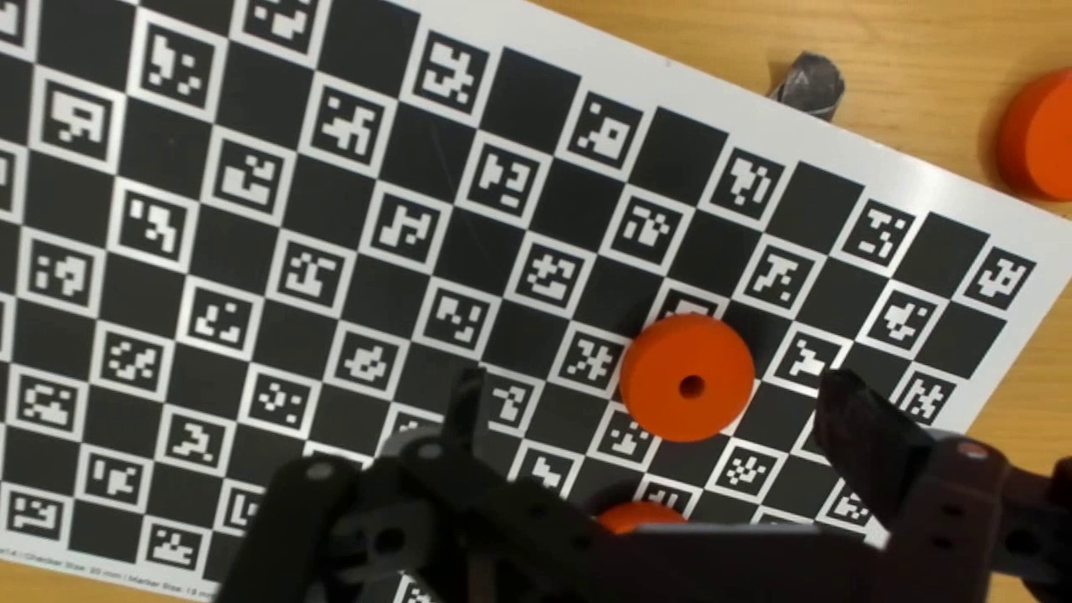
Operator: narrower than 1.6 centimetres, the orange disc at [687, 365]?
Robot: No
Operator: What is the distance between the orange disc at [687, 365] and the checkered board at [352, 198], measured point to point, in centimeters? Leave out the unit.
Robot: 9.8
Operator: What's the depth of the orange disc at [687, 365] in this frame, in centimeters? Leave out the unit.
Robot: 16.5
